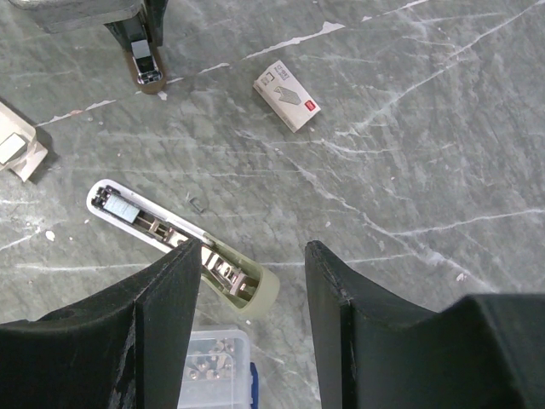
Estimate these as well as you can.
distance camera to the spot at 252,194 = 31.6 centimeters
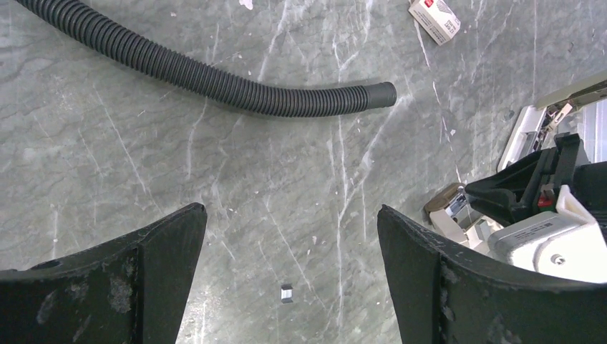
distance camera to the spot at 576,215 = 16.3 centimeters
